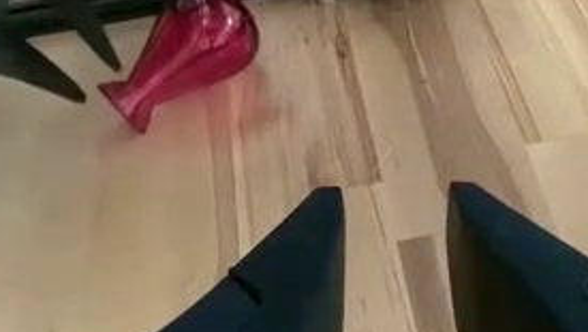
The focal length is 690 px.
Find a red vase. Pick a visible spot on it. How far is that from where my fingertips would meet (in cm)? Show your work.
Where the fingertips would meet: at (397, 213), depth ≈ 10.9 cm
Red vase: at (204, 33), depth ≈ 44.5 cm
Ahead = object depth − fingertip depth = 44.5 − 10.9 = 33.6 cm
Right of the fingertips ≈ -9.2 cm
Down from the fingertips ≈ -5.8 cm
Total distance = √(ahead² + right² + down²) = √(33.6² + (-9.2)² + (-5.8)²) = 35.3 cm
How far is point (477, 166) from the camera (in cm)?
41.4
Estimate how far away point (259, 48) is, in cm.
49.6
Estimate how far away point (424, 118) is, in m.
0.440
